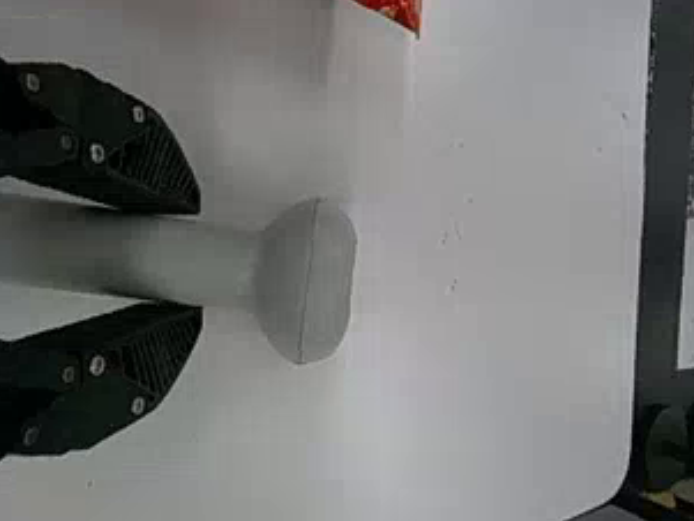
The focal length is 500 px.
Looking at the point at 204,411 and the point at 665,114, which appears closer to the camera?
the point at 204,411

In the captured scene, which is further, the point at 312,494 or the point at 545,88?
the point at 545,88

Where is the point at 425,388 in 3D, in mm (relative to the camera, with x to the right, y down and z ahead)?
(48, 77, 303)

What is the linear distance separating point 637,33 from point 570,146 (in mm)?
135

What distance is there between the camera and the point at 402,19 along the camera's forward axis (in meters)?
0.229

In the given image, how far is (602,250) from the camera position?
0.392 m

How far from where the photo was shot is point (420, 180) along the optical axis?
0.294 metres

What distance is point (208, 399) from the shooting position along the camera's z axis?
23.4 centimetres

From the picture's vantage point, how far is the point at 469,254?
0.316 m

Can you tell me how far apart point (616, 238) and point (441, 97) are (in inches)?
8.20

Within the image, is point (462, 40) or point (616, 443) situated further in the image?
point (616, 443)

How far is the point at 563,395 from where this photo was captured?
0.373 m

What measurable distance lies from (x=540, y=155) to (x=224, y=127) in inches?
8.91

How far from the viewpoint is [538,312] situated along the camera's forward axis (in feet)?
1.159

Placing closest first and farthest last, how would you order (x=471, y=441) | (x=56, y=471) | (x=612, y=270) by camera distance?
(x=56, y=471), (x=471, y=441), (x=612, y=270)

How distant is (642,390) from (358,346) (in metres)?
1.958

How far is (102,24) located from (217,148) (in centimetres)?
6.6

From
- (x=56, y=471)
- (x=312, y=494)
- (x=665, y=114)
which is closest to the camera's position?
(x=56, y=471)

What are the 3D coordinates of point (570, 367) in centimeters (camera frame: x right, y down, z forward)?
(17.0, 8.2, 37.6)

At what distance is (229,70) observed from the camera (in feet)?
0.760

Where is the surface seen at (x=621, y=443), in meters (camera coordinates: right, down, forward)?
(0.233, 0.156, 0.417)

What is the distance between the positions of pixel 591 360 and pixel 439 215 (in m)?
0.194

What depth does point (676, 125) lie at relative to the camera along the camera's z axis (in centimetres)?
188.7
